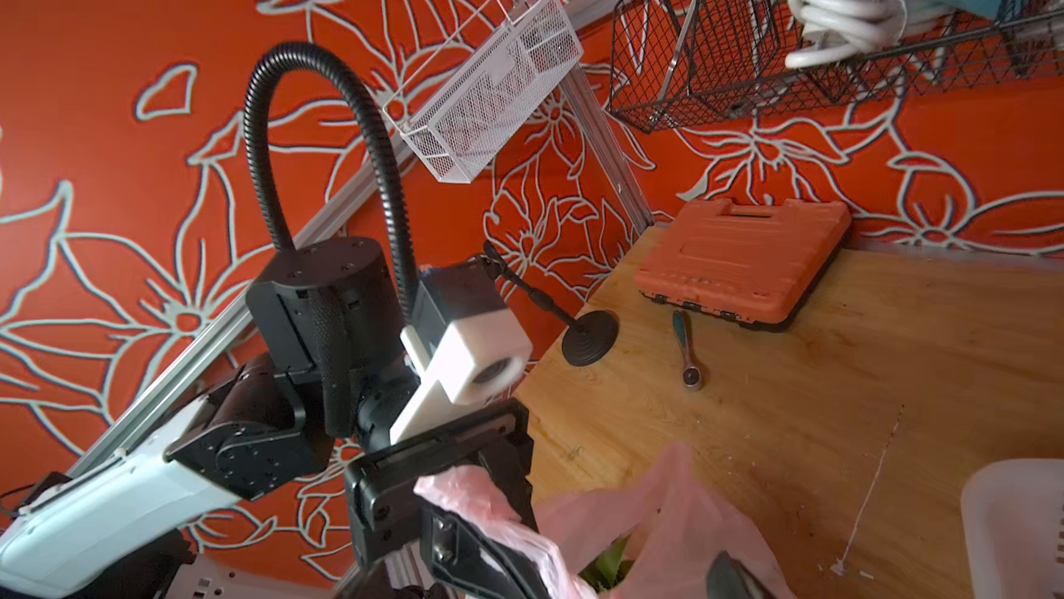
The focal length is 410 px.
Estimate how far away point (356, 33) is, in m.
0.57
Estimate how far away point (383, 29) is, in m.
0.59
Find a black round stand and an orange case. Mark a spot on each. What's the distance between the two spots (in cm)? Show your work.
Black round stand: pixel (592, 335), depth ≈ 76.4 cm
Orange case: pixel (734, 264), depth ≈ 59.9 cm
Difference in the image plane ≈ 21.3 cm
Depth difference = 76.4 - 59.9 = 16.5 cm
Straight-line distance = √(difference in the image plane² + depth difference²) = √(21.3² + 16.5²) = 26.9 cm
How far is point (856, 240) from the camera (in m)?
0.58
